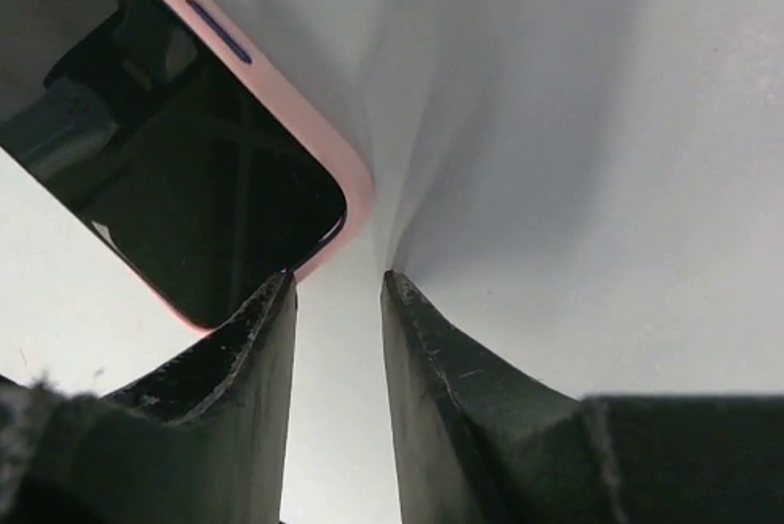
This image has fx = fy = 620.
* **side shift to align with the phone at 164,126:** Left by 4 centimetres
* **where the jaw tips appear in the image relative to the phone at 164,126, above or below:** Below
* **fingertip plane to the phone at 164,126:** 3 centimetres
